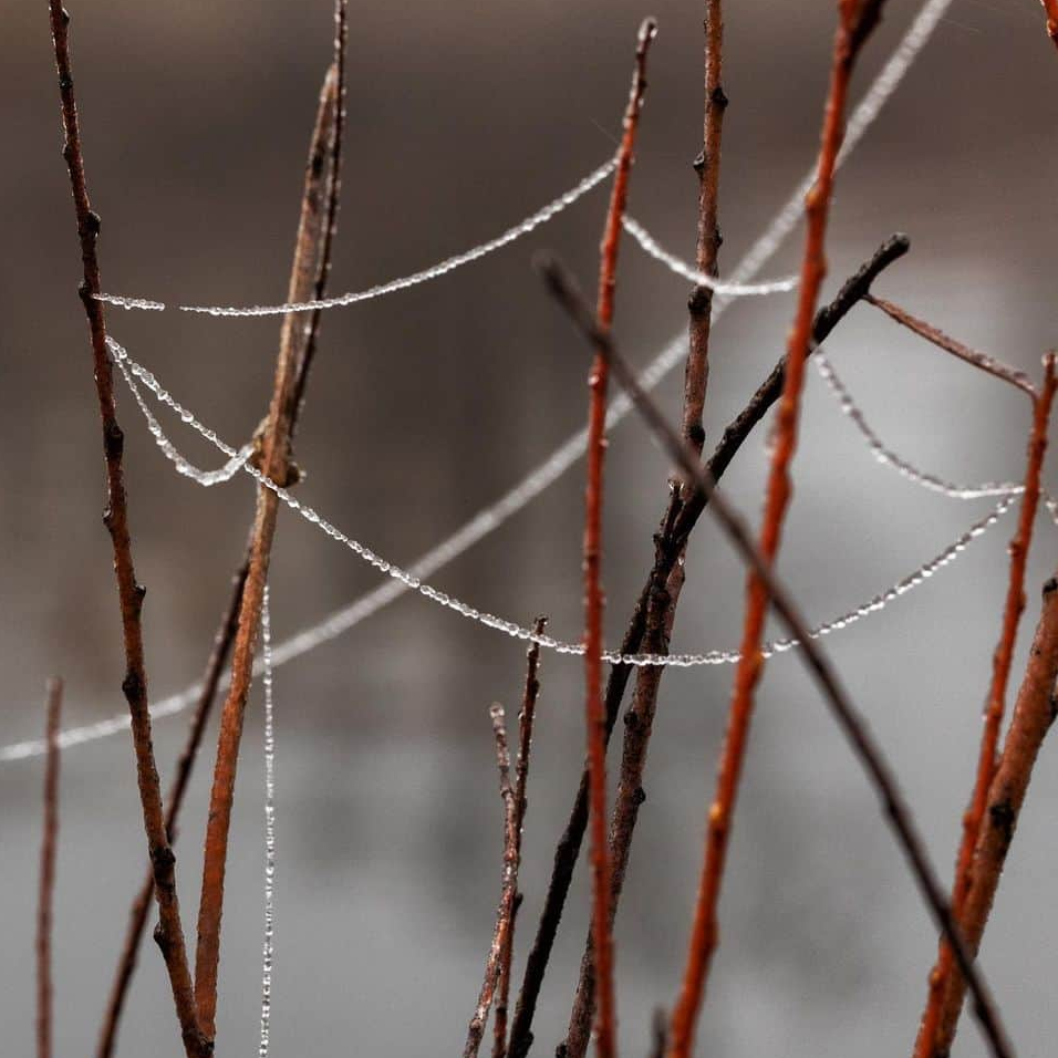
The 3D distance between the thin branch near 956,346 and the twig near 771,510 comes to 125 mm.
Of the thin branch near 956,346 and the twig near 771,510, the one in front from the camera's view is the twig.
